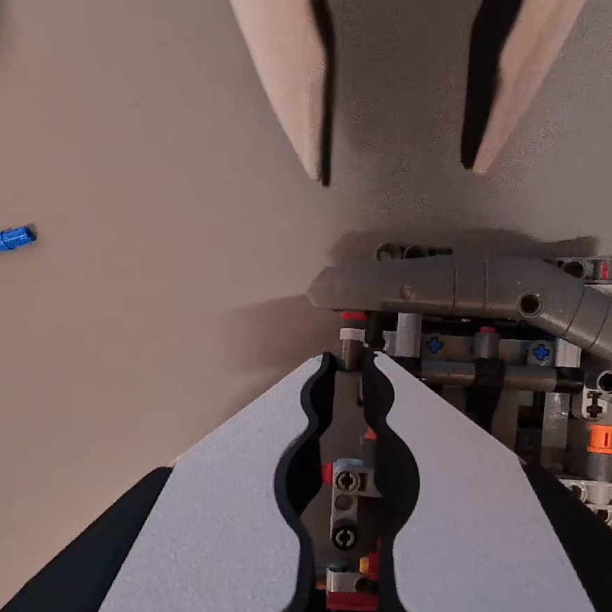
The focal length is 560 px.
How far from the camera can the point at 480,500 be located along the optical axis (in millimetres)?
81

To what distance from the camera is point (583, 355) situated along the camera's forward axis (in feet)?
0.498

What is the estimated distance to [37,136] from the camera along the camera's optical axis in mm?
195

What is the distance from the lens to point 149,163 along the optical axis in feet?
0.632

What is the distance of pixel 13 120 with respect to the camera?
0.643 ft

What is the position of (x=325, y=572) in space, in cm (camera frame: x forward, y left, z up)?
(16.5, -0.6, -8.7)

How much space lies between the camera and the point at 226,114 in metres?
0.194

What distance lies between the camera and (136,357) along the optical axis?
0.183 meters

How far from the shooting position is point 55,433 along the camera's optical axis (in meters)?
0.180

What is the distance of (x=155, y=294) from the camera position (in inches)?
7.32
